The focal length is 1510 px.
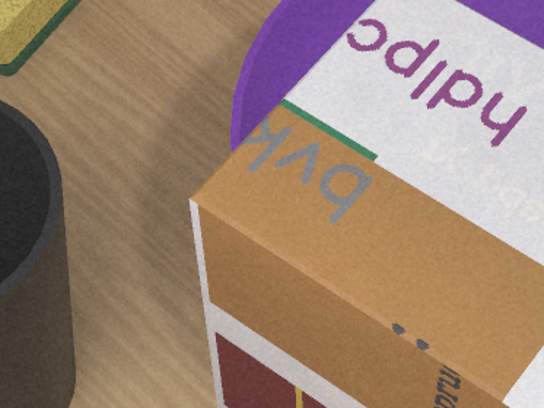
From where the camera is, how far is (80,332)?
1.577ft

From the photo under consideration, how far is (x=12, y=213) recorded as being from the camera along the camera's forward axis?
0.435 metres

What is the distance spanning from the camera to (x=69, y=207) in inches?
19.92

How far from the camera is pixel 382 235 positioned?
0.806ft

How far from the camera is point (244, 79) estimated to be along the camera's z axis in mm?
482

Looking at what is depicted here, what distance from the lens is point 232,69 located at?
0.535m
